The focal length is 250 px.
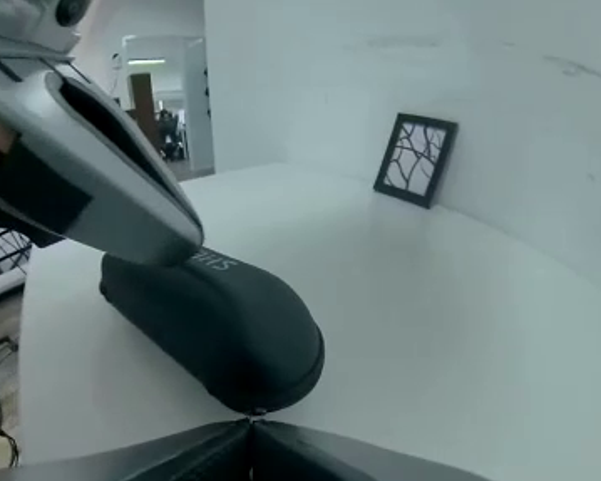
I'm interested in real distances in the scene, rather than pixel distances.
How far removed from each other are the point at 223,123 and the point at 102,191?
3.117ft

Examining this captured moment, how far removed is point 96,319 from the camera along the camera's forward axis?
0.149m

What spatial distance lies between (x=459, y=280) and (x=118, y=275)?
30.1cm

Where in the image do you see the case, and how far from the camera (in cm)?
(215, 317), 10.0 cm

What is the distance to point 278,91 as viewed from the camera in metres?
0.663

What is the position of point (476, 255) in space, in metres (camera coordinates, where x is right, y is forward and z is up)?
(0.224, 0.301, -0.011)

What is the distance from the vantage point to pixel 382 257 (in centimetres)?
27.4

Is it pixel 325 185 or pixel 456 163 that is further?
pixel 325 185

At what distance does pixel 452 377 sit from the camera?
14.3 cm

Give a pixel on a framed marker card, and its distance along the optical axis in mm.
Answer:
(414, 156), 446 mm

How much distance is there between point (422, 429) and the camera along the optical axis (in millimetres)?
111

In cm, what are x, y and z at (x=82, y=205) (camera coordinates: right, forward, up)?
(-6.0, 5.6, 1.3)

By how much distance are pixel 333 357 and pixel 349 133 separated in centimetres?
51.7

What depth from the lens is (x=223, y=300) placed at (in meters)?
0.107

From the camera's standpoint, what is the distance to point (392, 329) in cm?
18.0

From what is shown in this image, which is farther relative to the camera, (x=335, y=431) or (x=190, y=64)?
(x=190, y=64)

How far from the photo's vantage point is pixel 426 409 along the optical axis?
12.2cm

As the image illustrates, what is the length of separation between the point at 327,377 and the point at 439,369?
0.079 m

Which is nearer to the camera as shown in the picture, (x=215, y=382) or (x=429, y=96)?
(x=215, y=382)
